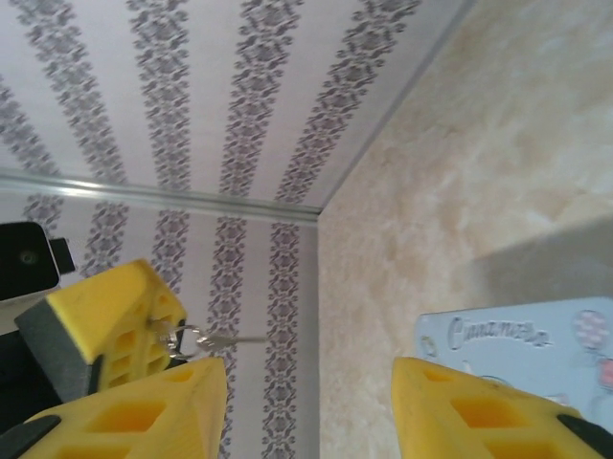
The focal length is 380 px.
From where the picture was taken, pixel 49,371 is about sixteen centimetres away.
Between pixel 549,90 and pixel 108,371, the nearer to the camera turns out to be pixel 108,371.
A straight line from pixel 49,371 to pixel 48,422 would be twelve centimetres long.
